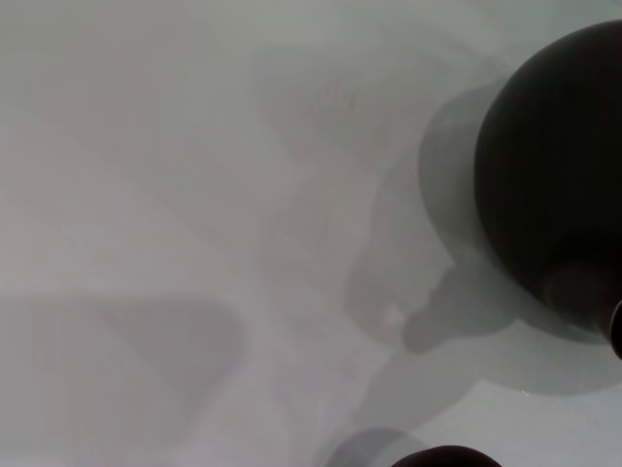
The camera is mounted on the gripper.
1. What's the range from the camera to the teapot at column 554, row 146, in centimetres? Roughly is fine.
It's about 20 cm away.
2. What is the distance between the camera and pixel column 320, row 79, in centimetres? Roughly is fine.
28 cm.
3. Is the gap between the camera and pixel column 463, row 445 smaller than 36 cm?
yes
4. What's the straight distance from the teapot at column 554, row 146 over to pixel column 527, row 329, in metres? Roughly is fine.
Best guess: 0.08 m.
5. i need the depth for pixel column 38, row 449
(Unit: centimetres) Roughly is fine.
Estimated at 18 cm.
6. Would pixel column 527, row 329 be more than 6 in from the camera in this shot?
yes
